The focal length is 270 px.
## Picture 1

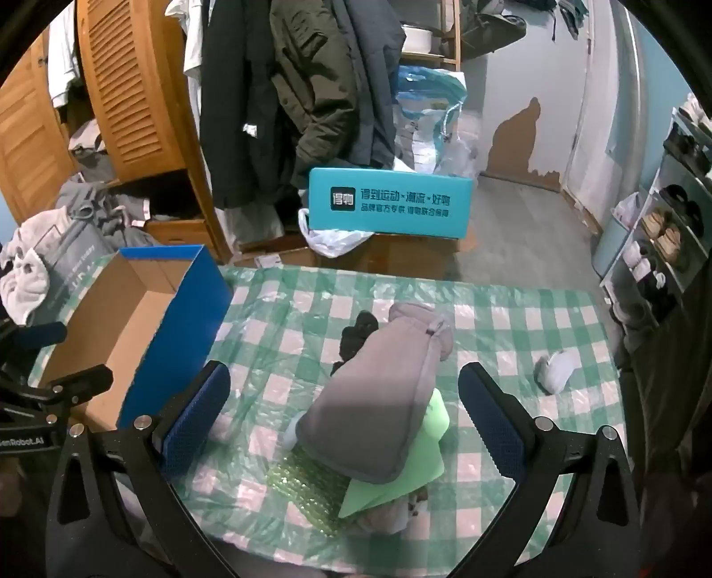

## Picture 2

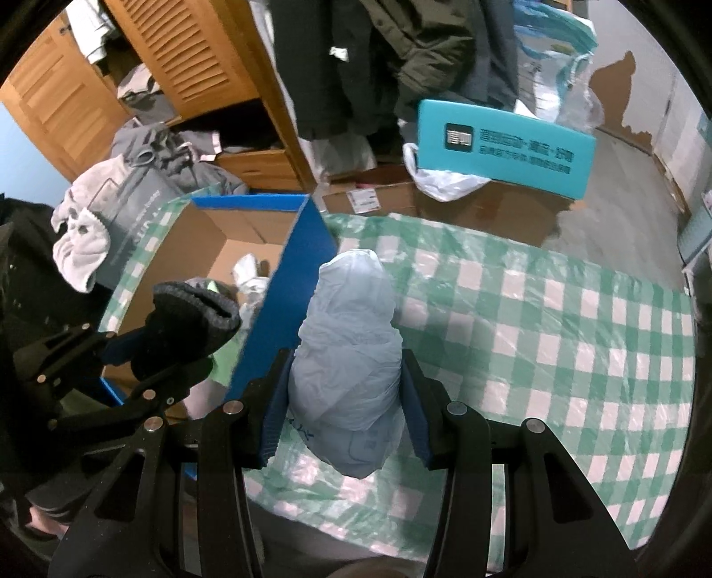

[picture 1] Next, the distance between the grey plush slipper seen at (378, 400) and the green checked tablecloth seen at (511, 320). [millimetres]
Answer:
Approximately 249 mm
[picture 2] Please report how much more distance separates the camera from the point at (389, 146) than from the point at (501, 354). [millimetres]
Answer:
Approximately 527 mm
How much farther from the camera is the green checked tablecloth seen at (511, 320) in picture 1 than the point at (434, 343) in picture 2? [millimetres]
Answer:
61 mm
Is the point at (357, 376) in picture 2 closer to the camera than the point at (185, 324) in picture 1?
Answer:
Yes
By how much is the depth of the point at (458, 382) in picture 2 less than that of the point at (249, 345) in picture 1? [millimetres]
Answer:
72 mm
